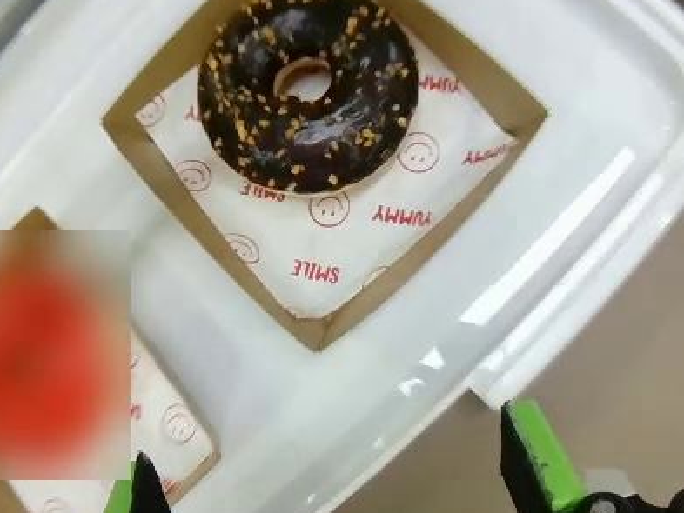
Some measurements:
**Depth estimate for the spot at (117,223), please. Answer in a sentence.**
The spot at (117,223) appears at a camera distance of 10.4in.

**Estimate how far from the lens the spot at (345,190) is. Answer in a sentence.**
Measured from the camera, the spot at (345,190) is 10.6in away.

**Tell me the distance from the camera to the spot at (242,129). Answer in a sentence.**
Measured from the camera, the spot at (242,129) is 9.8in away.

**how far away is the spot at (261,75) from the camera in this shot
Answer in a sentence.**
Measured from the camera, the spot at (261,75) is 10.1in away.

